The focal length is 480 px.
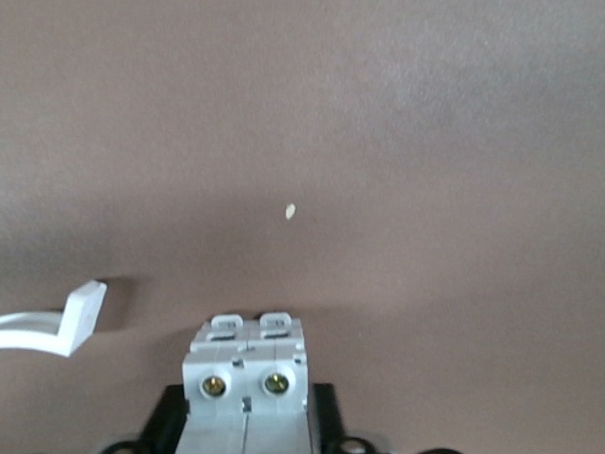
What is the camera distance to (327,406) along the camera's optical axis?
140 mm

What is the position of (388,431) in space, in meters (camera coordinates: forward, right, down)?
(0.181, 0.033, 0.078)

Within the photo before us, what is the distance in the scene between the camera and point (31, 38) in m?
0.155

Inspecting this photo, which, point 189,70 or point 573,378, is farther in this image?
point 573,378

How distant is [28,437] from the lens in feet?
0.572

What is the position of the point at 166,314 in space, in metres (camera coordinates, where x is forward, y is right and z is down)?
(0.170, -0.050, 0.032)

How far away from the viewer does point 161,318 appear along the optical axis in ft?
0.559

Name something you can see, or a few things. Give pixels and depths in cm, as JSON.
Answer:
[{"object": "breaker", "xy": [248, 400], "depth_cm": 13.3}]

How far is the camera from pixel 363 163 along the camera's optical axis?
0.167 metres

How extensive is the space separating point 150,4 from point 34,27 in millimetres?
40

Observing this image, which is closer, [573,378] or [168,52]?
[168,52]

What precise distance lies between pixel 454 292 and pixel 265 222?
0.240 feet

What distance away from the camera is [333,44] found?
16.0 centimetres

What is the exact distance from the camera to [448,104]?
0.542ft

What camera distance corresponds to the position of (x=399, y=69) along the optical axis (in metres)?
0.163

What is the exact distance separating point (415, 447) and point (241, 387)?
0.088 metres

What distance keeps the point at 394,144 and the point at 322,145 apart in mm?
25
